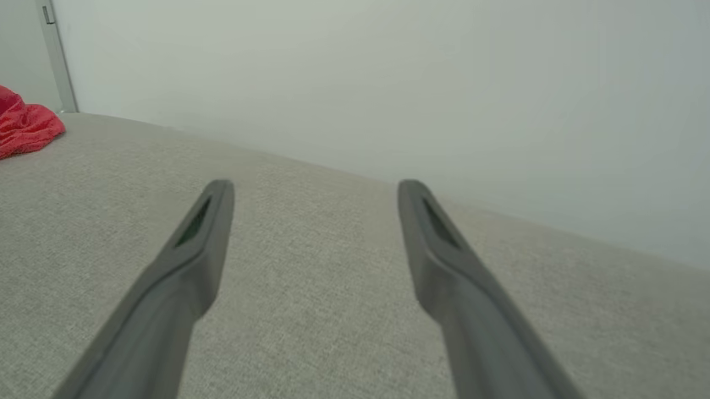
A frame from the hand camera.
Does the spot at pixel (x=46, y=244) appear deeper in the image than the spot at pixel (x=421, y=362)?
Yes.
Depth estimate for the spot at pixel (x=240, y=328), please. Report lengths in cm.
About 23.3 centimeters.
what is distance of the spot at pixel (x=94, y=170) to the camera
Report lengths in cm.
About 38.1 centimeters.
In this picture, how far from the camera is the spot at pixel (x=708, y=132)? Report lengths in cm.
About 45.0 centimeters.
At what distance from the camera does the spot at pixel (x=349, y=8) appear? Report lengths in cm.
About 53.6 centimeters.
